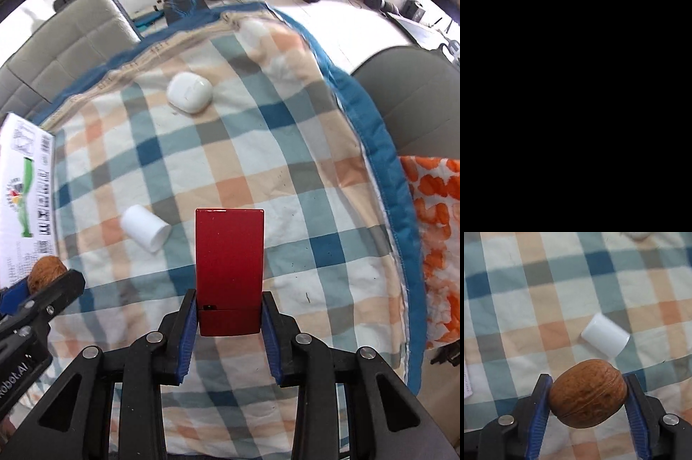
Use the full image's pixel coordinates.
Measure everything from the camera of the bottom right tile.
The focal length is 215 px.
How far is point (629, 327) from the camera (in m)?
0.245
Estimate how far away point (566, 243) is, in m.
0.244
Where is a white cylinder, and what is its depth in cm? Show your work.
Location: (605, 339)
Edges: (588, 323), (623, 349)
Span in pixels = √((623 − 588)² + (349 − 323)²) = 44 px
True span ≈ 4.6 cm
Depth = focal length × true span ÷ span in pixels = 215 × 4.6 ÷ 44 = 22.5 cm
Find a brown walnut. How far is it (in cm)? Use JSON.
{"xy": [589, 398], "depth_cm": 9.7}
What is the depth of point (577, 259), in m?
0.245
